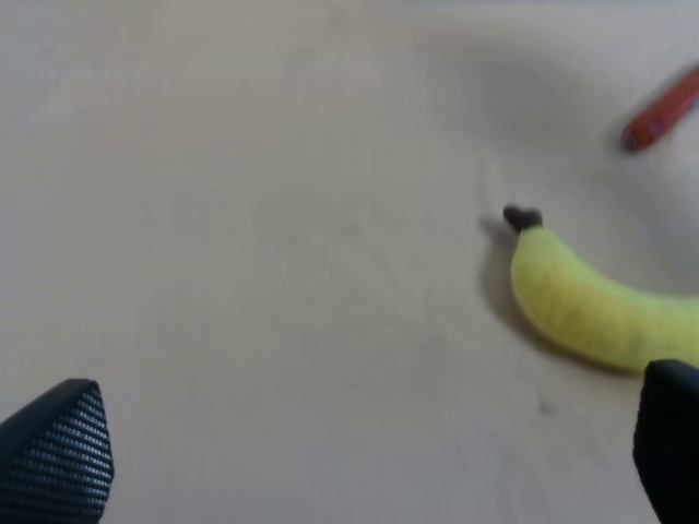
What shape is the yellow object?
It is long and curved, with a small stub at one end.

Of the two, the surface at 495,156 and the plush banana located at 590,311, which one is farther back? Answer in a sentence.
Of the surface at 495,156 and the plush banana located at 590,311, the more remote from the camera is the surface at 495,156.

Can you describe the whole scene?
The camera looks at a pale, mostly empty surface, with two dark gripper fingers showing at the lower left and lower right. On the right side is a yellow toy banana with a dark tip, partly cut off by the edge of the photo. Above it, a reddish-brown, rod-like object pokes in from the right edge.

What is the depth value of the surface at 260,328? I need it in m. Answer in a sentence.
The range from the camera to the surface at 260,328 is 0.422 meters.

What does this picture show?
A plush banana and part of a reddish-brown, rod-like object lie on a pale surface, with dark gripper fingers at the bottom corners.

